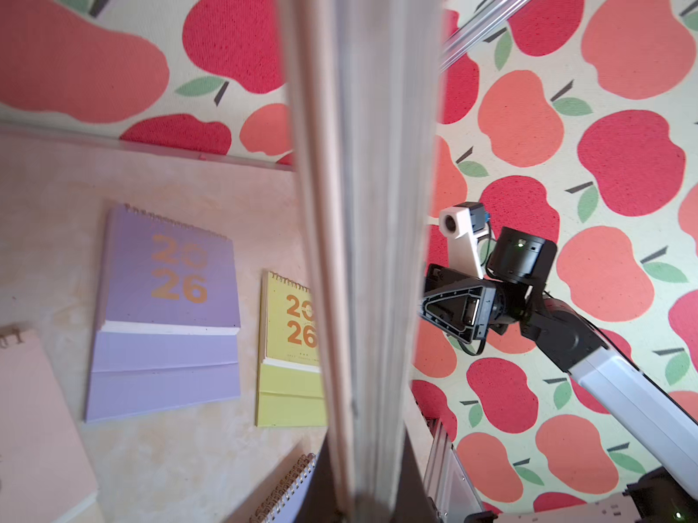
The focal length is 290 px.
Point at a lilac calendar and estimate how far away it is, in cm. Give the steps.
Position in the image: (167, 303)
Opposite edges: (162, 410), (179, 222)
Size in the image = sqrt((179 - 162)^2 + (410 - 222)^2) = 189 px
True size ≈ 21.8 cm
Depth = focal length * true size / size in the image = 290 * 21.8 / 189 = 33.4 cm
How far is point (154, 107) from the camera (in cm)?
40.4
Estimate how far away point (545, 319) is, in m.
0.343
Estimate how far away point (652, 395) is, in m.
0.307
